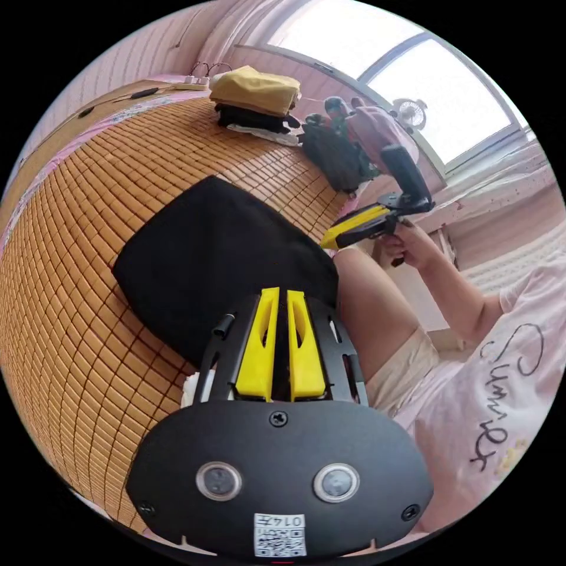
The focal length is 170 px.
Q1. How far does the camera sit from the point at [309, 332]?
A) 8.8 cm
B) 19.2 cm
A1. A) 8.8 cm

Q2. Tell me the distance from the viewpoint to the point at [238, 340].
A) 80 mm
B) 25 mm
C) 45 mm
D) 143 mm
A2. A) 80 mm

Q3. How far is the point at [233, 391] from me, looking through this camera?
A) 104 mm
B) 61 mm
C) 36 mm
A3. B) 61 mm

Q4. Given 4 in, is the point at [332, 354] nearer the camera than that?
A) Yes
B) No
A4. A) Yes

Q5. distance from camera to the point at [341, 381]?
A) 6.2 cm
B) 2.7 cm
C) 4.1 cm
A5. A) 6.2 cm

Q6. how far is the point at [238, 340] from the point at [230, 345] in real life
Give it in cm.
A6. 0.5 cm.

